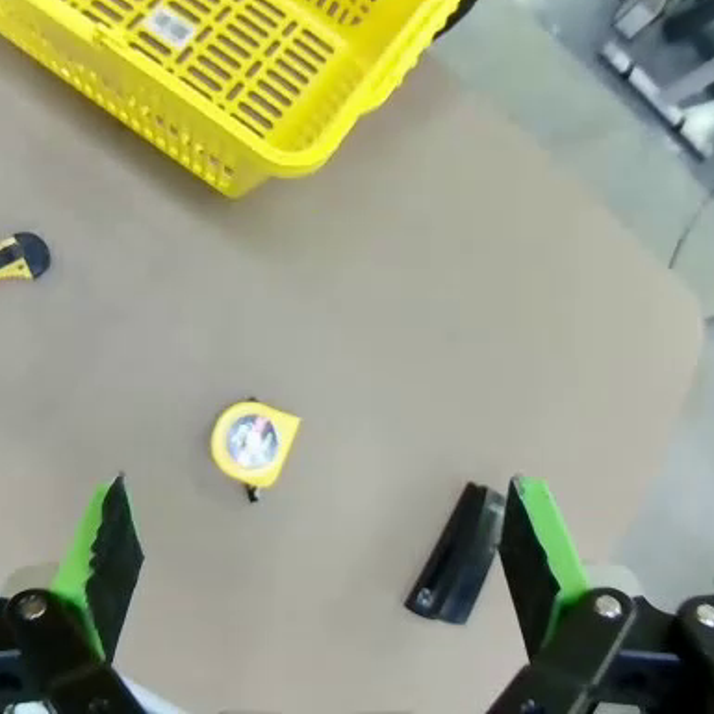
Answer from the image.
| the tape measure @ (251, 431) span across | 5.6 centimeters |
